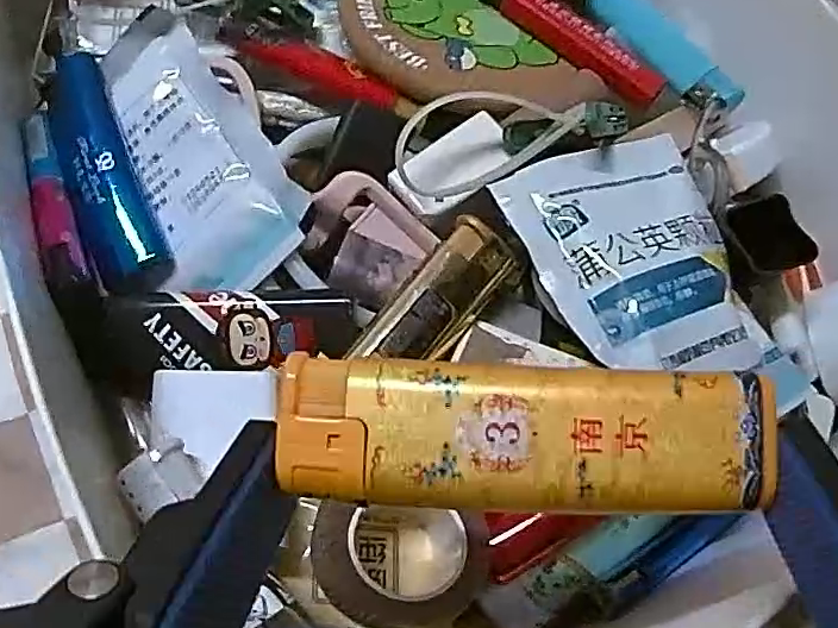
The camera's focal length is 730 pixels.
Toward the yellow lighter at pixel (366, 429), the green clothespin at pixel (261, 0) must move in the image in this vertical direction: down.
the depth move for the yellow lighter to reach the green clothespin, relative to the camera, is farther
To be horizontally centred in the photo, the green clothespin would need to move right.
